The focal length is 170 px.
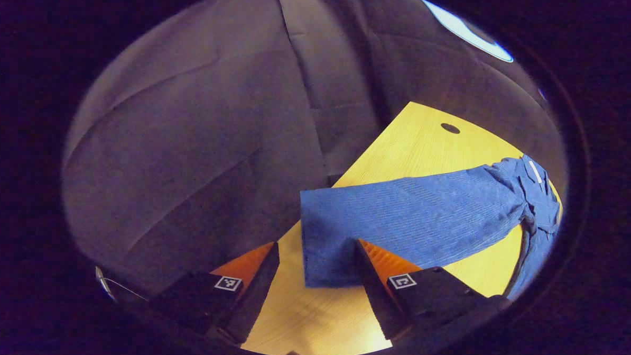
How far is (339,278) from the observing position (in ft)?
0.402

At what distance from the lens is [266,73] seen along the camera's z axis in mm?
414

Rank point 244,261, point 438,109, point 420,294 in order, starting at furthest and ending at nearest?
point 438,109, point 244,261, point 420,294

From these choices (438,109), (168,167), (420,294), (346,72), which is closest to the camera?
(420,294)

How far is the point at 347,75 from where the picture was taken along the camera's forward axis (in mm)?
483

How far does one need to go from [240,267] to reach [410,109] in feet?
1.673

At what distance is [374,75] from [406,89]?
0.394ft

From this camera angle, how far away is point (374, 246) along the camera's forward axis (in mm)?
121

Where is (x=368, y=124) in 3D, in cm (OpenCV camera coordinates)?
(21.9, -25.2, 64.4)

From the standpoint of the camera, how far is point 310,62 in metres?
0.462

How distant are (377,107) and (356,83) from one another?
135mm

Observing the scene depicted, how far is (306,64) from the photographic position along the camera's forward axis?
471 mm

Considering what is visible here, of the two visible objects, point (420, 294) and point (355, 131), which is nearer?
point (420, 294)

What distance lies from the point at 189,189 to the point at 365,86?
25.50 inches

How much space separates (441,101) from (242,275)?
622 mm

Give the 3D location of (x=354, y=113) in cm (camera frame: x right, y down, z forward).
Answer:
(15.5, -29.1, 62.0)

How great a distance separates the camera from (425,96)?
15.47 inches

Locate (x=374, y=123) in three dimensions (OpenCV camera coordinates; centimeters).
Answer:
(24.3, -25.5, 63.0)

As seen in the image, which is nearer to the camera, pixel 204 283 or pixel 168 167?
pixel 204 283

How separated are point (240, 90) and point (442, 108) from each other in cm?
60.8

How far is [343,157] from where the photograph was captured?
856mm

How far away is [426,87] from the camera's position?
1.194ft

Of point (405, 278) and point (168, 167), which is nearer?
point (405, 278)
